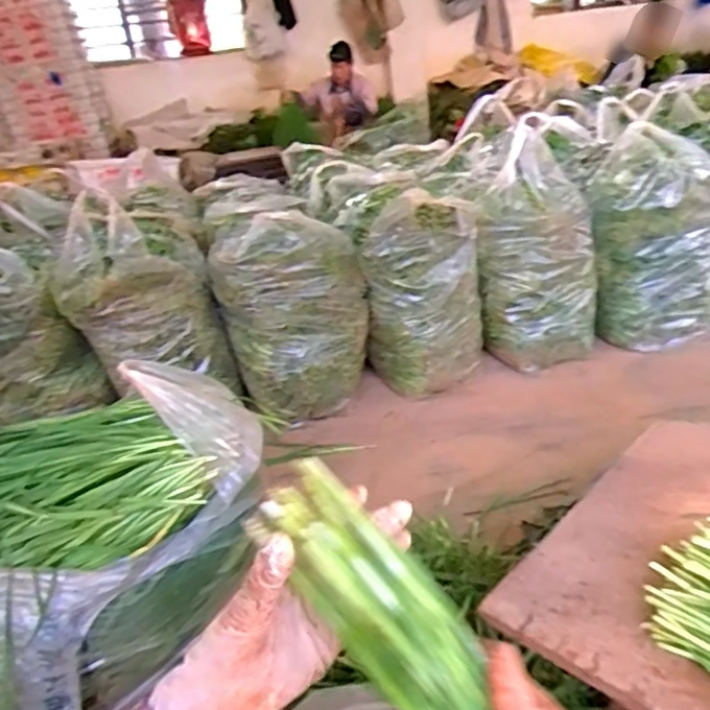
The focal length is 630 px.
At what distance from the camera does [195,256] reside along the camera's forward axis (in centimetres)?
164.4

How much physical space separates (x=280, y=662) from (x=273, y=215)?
4.290ft

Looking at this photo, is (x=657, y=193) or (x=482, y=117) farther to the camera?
(x=482, y=117)

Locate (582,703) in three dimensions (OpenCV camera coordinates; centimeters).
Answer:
(27.3, 41.8, 75.3)

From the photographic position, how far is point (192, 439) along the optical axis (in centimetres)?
68.1

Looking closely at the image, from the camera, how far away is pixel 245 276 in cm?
143.6

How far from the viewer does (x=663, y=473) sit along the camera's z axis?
706 millimetres

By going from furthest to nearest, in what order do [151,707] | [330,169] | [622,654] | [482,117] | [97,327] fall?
1. [482,117]
2. [330,169]
3. [97,327]
4. [622,654]
5. [151,707]

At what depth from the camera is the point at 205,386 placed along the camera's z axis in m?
0.77

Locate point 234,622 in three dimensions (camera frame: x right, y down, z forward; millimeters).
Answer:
(-68, 150, 352)

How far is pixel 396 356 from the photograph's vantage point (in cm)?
156.5

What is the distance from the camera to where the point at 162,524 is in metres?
0.61

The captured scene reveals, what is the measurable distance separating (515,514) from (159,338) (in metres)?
0.85

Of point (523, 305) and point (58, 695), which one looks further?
point (523, 305)

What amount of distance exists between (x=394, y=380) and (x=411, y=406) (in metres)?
0.08

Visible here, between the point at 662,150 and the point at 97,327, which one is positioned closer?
the point at 97,327

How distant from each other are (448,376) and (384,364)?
168mm

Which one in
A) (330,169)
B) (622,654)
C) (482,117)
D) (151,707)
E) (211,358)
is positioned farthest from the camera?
(482,117)

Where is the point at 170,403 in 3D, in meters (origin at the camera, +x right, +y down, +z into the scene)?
(-0.194, 0.051, 0.660)

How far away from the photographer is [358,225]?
5.067 feet

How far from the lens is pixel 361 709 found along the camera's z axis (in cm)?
67.3

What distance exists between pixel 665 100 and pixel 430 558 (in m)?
1.80

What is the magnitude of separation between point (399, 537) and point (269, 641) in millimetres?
116
